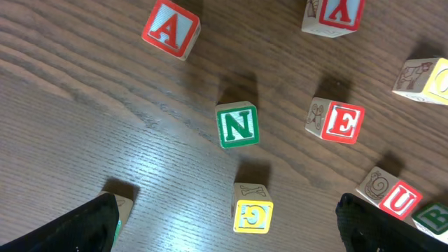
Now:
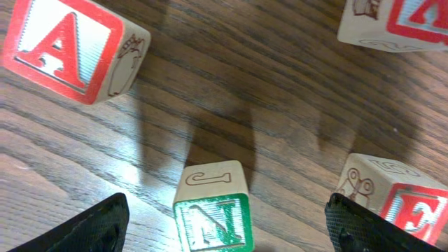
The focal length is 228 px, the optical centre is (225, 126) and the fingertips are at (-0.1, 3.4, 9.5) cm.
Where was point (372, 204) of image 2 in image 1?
[322, 117]
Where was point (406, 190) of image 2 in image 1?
[338, 106]
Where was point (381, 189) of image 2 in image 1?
[326, 107]
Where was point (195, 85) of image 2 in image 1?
[223, 56]
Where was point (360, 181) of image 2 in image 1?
[317, 108]
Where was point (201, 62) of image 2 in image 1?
[227, 43]
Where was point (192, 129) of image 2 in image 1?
[221, 82]
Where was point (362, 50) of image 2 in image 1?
[315, 36]
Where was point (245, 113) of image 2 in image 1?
[251, 73]
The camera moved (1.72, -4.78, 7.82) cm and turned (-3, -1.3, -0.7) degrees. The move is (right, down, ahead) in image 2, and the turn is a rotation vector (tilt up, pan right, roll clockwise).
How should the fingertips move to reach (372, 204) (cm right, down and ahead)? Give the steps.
In image 1: (322, 117)
Lens distortion: small
With the camera's turn undone = (322, 117) rotated by (3, 1.3, 0.7) degrees = (329, 106)
Parallax in y = 106 - 204 = -98 px
Pixels from centre = 106 - 126 = -20 px
Depth = (focal length × move down - pixels from centre × move ahead) / parallax = (228 × (-4.78) - (-20) × 7.82) / (-98) = (-1089.84 - (-156.4)) / (-98) = -933.44 / (-98) = 9.5 cm
Right of the camera = (x - centre x) × depth / focal length = (372 - 225) × 9.5 / 228 = 6.1 cm
Down from the camera = (y - centre y) × depth / focal length = (204 - 126) × 9.5 / 228 = 3.2 cm
From the fingertips = (right, down, depth) - fingertips = (6.1, 3.2, 9.5) - (-0.1, 3.4, 9.5) = (6.2, -0.2, 0.0) cm
Would the fingertips close on that exact spot? no
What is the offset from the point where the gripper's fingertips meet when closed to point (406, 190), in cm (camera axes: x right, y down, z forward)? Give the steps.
In image 1: (338, 106)
Lens distortion: small
With the camera's turn undone = (338, 106) rotated by (3, 1.3, 0.7) degrees = (346, 95)
Parallax in y = 95 - 190 = -95 px
Pixels from centre = 95 - 126 = -31 px
Depth = (focal length × move down - pixels from centre × move ahead) / parallax = (228 × (-4.78) - (-31) × 7.82) / (-95) = (-1089.84 - (-242.42)) / (-95) = -847.42 / (-95) = 8.9 cm
Right of the camera = (x - centre x) × depth / focal length = (406 - 225) × 8.9 / 228 = 7.1 cm
Down from the camera = (y - centre y) × depth / focal length = (190 - 126) × 8.9 / 228 = 2.5 cm
From the fingertips = (right, down, depth) - fingertips = (7.1, 2.5, 8.9) - (-0.1, 3.4, 9.5) = (7.2, -0.9, -0.6) cm
Would the fingertips close on that exact spot? no
